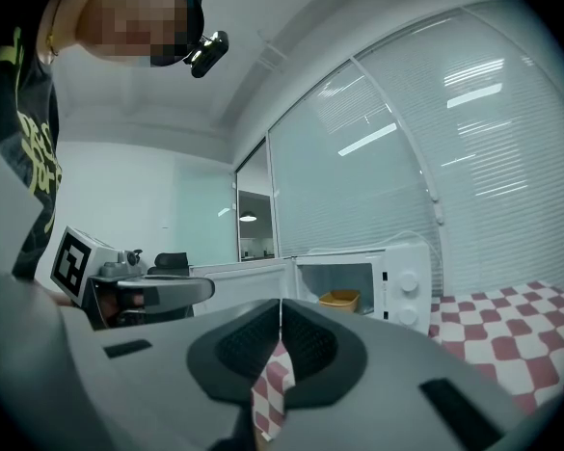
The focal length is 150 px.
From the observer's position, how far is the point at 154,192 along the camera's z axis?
1371mm

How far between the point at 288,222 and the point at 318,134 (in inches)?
26.97

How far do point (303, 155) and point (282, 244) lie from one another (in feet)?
2.322

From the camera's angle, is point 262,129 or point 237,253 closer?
point 262,129

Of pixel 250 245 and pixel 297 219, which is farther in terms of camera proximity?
pixel 250 245

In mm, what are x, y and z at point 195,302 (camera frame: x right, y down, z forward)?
(-88, 78, 124)

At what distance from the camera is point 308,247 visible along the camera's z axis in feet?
3.106

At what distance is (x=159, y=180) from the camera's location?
142.6cm

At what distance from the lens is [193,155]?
1756 mm

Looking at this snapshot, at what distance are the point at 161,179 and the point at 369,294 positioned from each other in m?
2.251

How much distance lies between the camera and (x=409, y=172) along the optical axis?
0.512 metres

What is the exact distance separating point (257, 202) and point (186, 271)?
3.656ft

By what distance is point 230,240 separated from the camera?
1.823 meters

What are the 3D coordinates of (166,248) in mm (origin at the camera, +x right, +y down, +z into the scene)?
(-1290, 251, 1348)

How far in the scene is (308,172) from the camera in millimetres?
984

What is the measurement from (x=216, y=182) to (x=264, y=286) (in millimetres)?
1847

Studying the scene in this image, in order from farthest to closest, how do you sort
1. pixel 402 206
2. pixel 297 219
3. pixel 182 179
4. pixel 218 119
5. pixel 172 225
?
pixel 218 119 → pixel 182 179 → pixel 172 225 → pixel 297 219 → pixel 402 206

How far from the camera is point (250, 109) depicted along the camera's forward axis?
1.812 meters

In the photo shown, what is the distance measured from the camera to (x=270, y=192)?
130.3cm

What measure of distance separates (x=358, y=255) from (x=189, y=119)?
9.644 feet

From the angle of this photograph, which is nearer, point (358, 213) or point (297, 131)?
point (358, 213)

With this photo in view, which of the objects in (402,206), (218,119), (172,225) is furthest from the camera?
(218,119)

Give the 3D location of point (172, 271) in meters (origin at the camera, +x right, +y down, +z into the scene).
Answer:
(-1.031, 0.429, 1.129)
